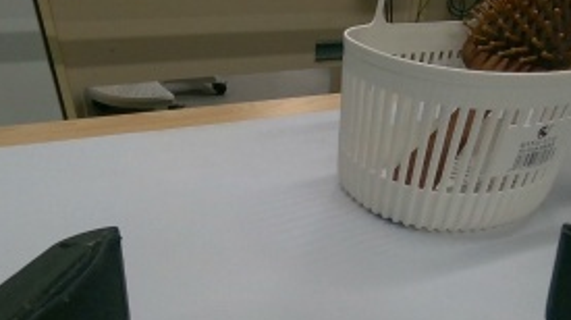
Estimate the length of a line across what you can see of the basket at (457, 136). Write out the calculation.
True size ≈ 13.7 cm
Opposite edges: (344, 76), (561, 159)
Apparent size = √((561 − 344)² + (159 − 76)²) = 232 px
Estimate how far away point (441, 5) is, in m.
1.582
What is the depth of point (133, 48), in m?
1.308
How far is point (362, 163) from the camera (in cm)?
27.7
